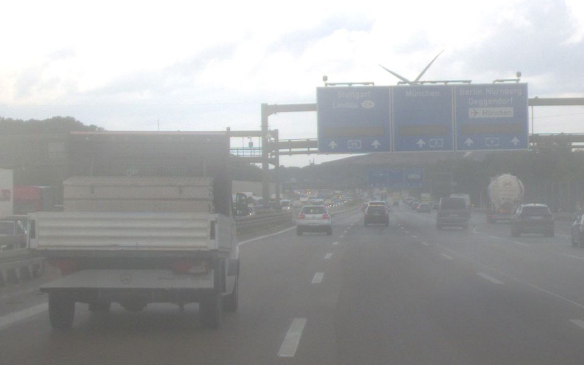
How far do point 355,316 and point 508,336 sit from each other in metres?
3.72

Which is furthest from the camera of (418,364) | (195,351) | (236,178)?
(236,178)

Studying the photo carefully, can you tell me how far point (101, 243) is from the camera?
19958 millimetres

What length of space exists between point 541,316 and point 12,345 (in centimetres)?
795

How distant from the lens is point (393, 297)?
2960 centimetres

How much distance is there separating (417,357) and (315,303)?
29.5 ft

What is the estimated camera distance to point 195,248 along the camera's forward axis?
19895 mm

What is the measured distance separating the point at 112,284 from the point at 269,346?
1.80 metres

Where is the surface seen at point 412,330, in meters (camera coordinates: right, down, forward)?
(1.37, 1.68, 22.25)

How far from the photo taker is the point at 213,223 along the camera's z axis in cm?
1994

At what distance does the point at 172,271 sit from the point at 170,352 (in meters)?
0.86

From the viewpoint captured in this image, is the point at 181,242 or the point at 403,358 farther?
the point at 181,242

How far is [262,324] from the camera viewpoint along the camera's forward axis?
23.3 metres

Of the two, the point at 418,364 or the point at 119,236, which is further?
the point at 119,236

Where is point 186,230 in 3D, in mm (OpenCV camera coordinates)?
(-1063, 485, 19941)

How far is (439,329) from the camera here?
22276 millimetres

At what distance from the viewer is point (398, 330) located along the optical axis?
22.3 m

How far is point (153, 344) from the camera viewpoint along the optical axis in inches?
786

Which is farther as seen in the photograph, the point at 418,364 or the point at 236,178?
the point at 236,178

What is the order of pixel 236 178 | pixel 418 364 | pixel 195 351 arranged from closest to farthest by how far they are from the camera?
1. pixel 418 364
2. pixel 195 351
3. pixel 236 178

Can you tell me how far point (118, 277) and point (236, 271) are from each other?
274 centimetres

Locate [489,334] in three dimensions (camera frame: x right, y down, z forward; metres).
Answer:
(2.22, 1.70, 21.93)

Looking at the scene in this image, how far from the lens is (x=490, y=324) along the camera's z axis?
23.5 meters
